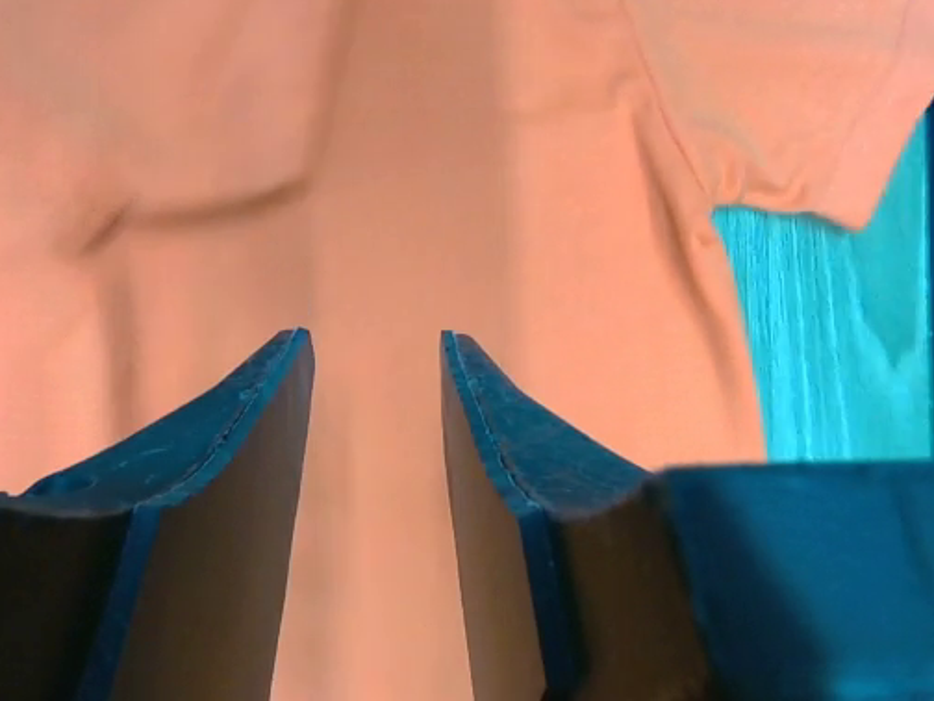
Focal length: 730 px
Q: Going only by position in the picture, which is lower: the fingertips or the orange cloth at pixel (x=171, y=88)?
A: the fingertips
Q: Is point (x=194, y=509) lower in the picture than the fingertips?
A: yes
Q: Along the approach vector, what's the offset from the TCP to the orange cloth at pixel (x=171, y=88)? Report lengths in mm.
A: 116mm
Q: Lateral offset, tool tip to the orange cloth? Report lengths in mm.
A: 70mm left
